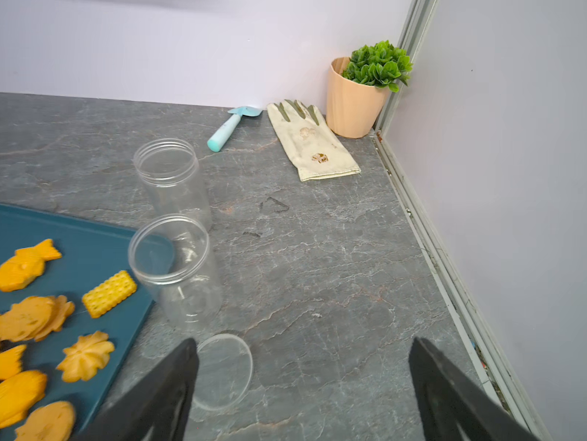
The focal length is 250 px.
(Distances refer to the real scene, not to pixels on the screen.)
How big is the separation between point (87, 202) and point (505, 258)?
0.624m

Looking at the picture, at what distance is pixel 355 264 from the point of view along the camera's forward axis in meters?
0.375

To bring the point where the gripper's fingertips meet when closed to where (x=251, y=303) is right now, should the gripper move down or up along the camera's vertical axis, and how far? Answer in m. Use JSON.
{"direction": "down", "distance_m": 0.050}

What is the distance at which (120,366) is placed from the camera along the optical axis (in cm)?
26.3

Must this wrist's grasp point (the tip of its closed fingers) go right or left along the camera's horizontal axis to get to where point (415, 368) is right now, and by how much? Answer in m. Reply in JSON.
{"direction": "right", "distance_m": 0.040}

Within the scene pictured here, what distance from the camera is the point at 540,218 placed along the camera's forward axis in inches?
11.70

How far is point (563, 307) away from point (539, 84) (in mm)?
255

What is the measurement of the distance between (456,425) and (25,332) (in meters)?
0.365

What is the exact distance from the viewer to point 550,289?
0.290 meters

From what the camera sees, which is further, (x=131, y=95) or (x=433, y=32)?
(x=131, y=95)

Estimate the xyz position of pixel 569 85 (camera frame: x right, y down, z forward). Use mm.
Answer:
(316, -143, 265)

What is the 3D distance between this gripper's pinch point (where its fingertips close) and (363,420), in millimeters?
230

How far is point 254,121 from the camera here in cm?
57.5

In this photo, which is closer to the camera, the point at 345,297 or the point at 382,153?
the point at 345,297

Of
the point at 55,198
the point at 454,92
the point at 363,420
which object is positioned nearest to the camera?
the point at 363,420

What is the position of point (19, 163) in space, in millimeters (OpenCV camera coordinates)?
(-450, -88, 423)

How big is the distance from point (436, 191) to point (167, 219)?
1.472 feet

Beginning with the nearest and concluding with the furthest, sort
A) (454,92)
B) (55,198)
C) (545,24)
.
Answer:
(545,24) < (55,198) < (454,92)

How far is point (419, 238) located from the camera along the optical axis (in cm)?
42.4

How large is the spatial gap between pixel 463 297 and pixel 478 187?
0.527 feet

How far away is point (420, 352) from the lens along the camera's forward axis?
3.31 inches

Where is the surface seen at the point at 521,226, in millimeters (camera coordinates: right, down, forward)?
(307, 8, 320)

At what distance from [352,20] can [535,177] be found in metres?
0.407

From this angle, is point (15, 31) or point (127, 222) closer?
point (127, 222)

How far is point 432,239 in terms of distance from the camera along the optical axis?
423 mm

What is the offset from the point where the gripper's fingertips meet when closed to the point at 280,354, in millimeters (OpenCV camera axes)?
(-19, 95, 192)

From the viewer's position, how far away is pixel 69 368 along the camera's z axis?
0.827ft
